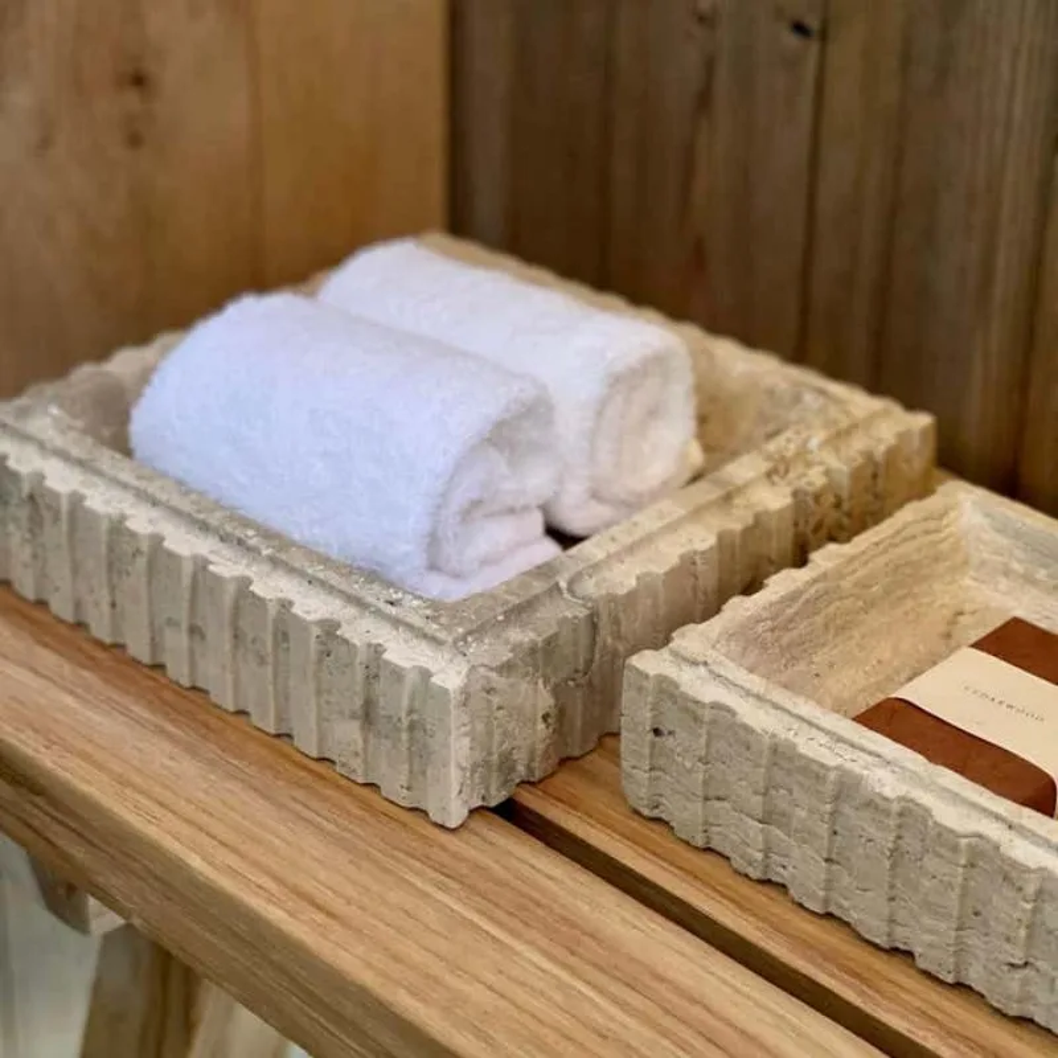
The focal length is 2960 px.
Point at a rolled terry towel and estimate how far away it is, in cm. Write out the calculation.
Location: (356, 441)
Endpoints: (158, 373), (542, 516)
Span in the image = sqrt((542 - 158)^2 + (516 - 373)^2) = 410 px
Physical span: about 13.5 cm
Depth = focal length * physical span / span in the image = 2960 * 13.5 / 410 = 97.5 cm
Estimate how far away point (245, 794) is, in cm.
92.4
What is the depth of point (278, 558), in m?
0.939
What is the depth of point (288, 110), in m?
1.149
